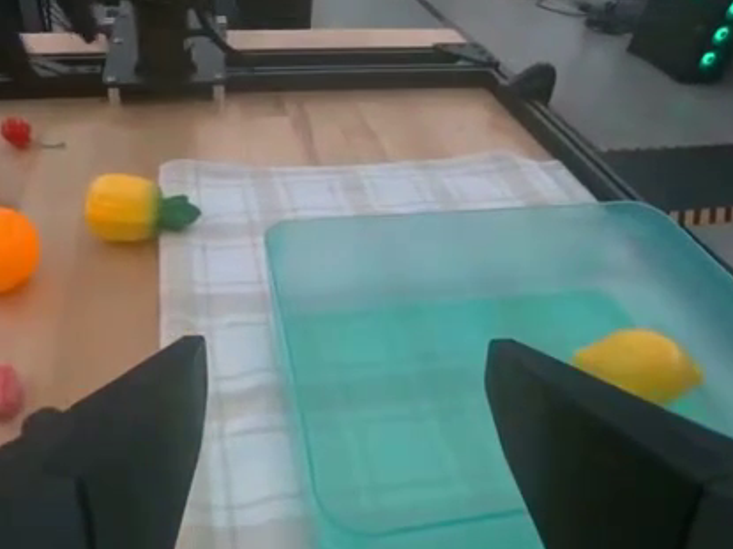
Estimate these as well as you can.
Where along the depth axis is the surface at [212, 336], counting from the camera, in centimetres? 34.1 cm
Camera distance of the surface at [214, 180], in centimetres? 46.0 cm
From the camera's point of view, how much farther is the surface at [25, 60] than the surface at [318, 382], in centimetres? 19.1 cm
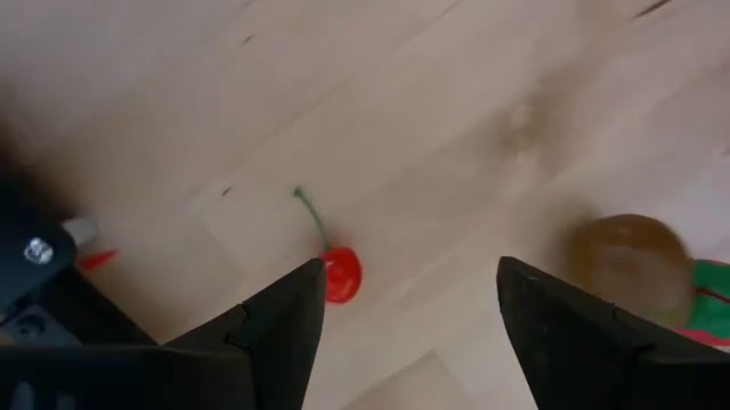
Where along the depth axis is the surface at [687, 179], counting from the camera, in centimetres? 19.3 cm
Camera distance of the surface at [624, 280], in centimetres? 16.6 cm
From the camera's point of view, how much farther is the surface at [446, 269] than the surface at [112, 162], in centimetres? 3.5 cm
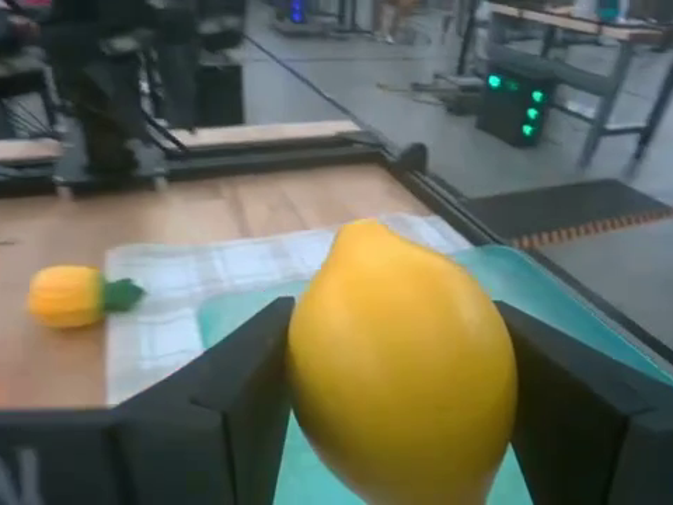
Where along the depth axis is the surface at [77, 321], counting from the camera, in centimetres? 34.9 cm
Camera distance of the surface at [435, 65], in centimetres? 454.2 cm
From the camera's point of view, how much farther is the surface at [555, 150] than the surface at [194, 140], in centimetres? 263.2 cm
